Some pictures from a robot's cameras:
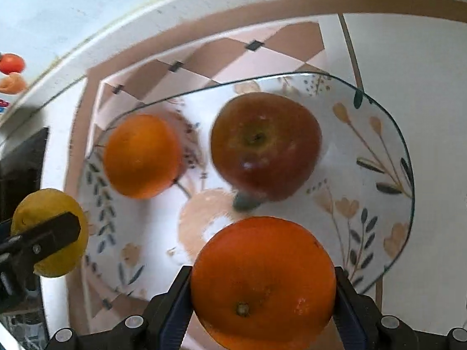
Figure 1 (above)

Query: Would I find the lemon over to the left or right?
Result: left
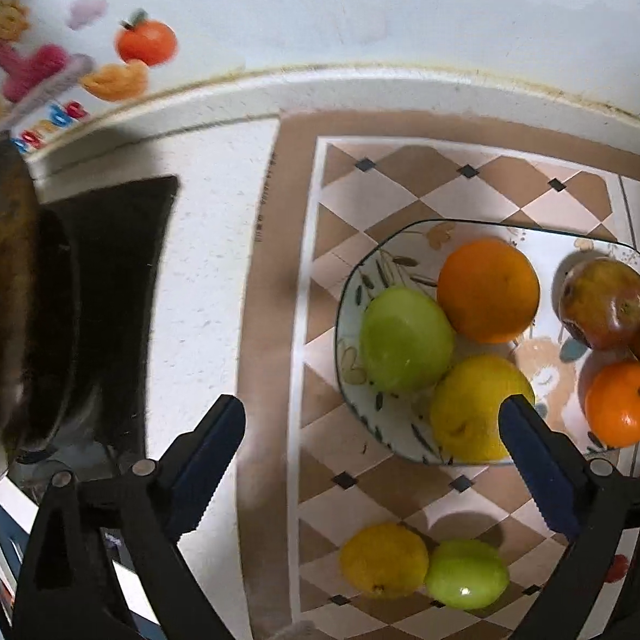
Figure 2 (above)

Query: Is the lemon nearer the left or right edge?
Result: right
